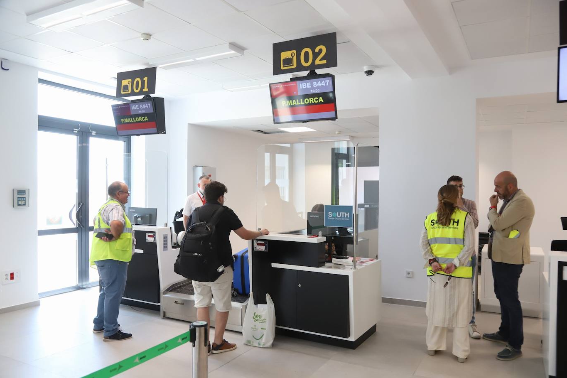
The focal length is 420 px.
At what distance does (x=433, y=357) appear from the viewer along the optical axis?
3.65 meters

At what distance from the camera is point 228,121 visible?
6.90 metres

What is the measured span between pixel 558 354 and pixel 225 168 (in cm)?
620

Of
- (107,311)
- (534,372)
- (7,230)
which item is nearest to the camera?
(534,372)

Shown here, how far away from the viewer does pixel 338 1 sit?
10.4 ft

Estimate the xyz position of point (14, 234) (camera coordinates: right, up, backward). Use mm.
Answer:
(-3329, -564, -5165)

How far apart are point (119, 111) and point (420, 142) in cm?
398

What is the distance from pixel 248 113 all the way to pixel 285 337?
3713mm

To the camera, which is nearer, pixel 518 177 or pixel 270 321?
pixel 270 321

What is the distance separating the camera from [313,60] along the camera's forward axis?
13.3 ft

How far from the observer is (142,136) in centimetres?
721

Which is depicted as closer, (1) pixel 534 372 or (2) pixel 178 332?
(1) pixel 534 372

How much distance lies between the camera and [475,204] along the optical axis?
4333 mm

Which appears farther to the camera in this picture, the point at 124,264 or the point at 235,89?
the point at 235,89

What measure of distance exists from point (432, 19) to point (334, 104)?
116cm

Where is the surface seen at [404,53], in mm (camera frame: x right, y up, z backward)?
(1274, 1420, -4375)

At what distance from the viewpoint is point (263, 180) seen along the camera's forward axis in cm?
445

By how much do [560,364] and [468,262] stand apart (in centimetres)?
92

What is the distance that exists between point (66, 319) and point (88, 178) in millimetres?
2518

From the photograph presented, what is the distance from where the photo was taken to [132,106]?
17.9 feet

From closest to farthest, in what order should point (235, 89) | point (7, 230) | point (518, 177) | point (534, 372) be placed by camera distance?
point (534, 372), point (7, 230), point (235, 89), point (518, 177)

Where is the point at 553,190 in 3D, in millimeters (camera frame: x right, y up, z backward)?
(5155, -36, -7957)

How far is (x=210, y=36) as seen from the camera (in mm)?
4311
